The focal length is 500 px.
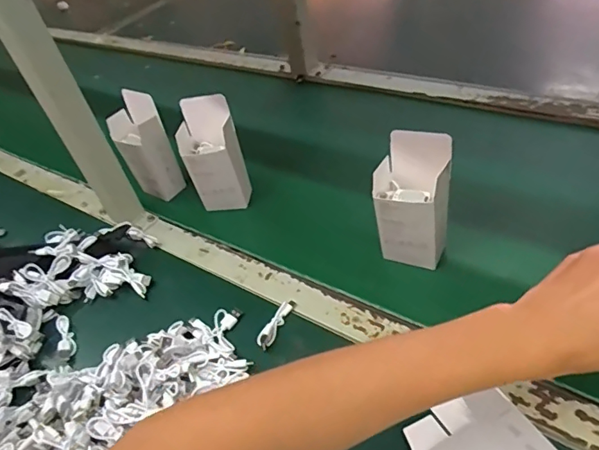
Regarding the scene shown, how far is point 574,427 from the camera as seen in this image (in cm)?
41.2

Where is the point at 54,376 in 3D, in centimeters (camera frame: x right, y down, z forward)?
(-25.1, 15.5, 50.3)

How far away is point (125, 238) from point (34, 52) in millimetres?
245

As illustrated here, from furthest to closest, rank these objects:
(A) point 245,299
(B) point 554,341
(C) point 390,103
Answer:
(C) point 390,103 > (A) point 245,299 > (B) point 554,341

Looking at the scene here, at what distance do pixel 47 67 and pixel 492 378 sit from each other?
1.763 feet

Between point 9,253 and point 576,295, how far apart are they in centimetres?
65.5

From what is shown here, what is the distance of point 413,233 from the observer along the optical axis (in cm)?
53.9

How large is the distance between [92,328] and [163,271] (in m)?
0.105

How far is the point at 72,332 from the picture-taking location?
57.4cm

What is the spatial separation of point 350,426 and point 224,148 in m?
0.426

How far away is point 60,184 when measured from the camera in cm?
82.3

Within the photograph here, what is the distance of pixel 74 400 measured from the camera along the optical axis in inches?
19.04

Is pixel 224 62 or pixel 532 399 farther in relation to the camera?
pixel 224 62

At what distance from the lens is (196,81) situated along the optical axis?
1.072 metres

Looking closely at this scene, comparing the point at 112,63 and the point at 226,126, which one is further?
the point at 112,63

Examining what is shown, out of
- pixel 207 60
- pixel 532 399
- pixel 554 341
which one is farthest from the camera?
pixel 207 60

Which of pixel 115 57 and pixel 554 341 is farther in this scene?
pixel 115 57

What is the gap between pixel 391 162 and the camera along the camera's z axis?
1.712 feet

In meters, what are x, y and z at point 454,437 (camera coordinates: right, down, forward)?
(0.129, 0.178, 0.416)

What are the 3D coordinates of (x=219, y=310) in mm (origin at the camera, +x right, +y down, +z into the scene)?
(-90, 95, 551)

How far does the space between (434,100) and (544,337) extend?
53.7 cm

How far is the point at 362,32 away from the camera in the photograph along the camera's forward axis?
1598mm

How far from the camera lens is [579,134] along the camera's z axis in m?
0.674
